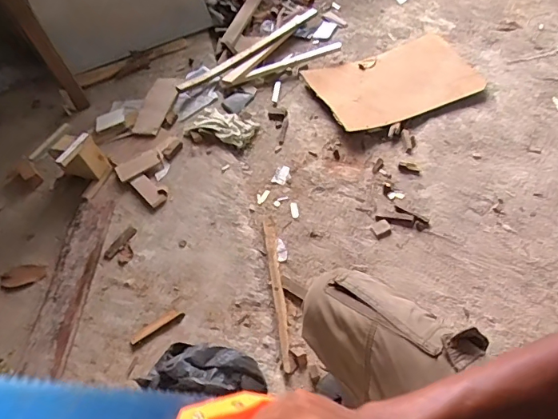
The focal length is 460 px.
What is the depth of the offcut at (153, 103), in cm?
162.5
